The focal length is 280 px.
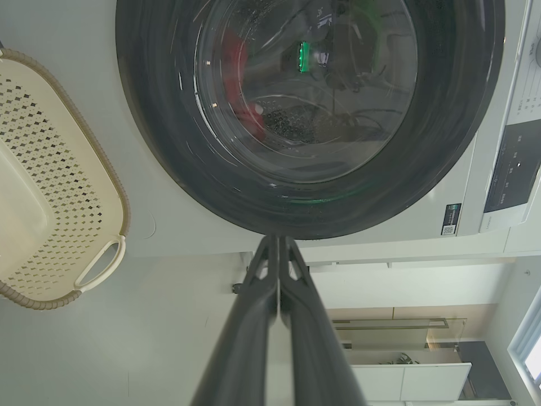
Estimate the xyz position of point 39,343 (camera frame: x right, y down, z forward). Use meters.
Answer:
(-0.387, 0.235, 0.467)

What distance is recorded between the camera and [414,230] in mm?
403

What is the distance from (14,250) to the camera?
1.213 ft

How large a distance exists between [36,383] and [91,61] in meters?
0.514

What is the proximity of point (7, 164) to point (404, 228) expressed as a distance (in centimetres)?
59.2

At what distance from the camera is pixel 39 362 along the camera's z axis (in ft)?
1.517

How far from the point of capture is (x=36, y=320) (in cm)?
46.7

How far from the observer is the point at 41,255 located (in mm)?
378

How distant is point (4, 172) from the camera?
40.7 cm

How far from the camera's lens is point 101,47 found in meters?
0.358

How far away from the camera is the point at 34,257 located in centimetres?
37.2

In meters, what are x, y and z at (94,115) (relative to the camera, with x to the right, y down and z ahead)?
(-0.262, -0.130, 0.415)

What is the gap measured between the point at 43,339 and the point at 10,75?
0.420m

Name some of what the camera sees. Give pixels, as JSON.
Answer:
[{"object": "door", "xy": [446, 140]}]
